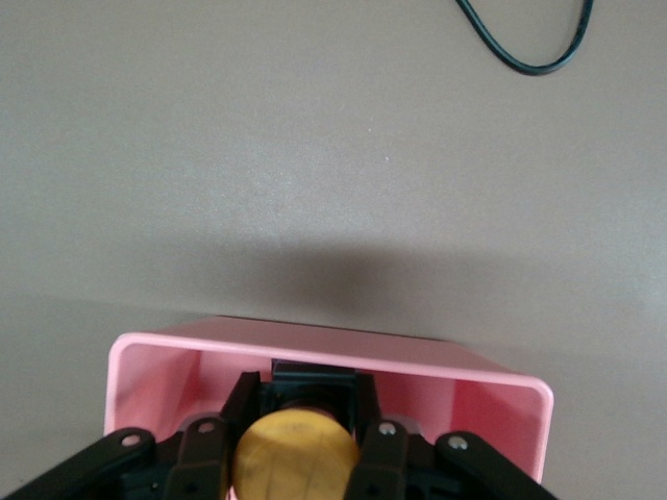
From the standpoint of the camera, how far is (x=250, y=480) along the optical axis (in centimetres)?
11.0

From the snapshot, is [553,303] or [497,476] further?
[553,303]

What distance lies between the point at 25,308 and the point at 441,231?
215 millimetres

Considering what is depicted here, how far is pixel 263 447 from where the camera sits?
0.115m

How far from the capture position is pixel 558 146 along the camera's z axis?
203 mm

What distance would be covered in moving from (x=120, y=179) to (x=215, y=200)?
4.9 cm

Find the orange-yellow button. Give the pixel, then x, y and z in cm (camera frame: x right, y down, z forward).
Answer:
[296,458], at (-1.1, 5.9, 11.3)

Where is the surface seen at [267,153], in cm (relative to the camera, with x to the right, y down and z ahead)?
(-3.4, -4.9, 20.1)

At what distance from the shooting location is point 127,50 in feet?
0.651

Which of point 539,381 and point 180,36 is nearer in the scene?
point 539,381

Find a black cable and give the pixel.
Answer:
[533, 70]

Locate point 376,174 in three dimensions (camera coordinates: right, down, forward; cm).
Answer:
(2.0, -3.9, 20.3)

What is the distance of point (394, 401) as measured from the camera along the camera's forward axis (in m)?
0.206

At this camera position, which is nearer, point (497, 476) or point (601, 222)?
point (497, 476)

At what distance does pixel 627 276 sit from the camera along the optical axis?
207 mm

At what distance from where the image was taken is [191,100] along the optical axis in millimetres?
200

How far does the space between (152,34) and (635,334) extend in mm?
289

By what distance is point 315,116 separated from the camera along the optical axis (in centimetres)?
20.1

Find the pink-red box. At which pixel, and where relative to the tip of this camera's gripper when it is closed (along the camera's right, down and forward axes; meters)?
(334,349), offset (0.010, -0.023, -0.012)

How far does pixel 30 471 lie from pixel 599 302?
1.004ft
